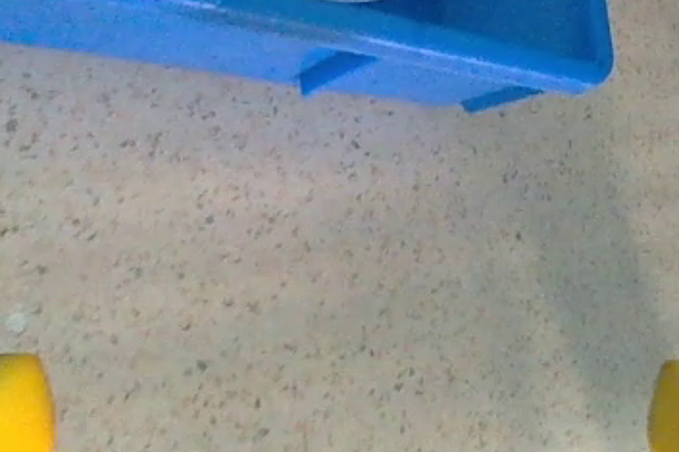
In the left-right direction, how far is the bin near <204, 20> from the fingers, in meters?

About 0.045 meters to the left, I think.

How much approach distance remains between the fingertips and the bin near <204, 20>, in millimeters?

151 millimeters or so.

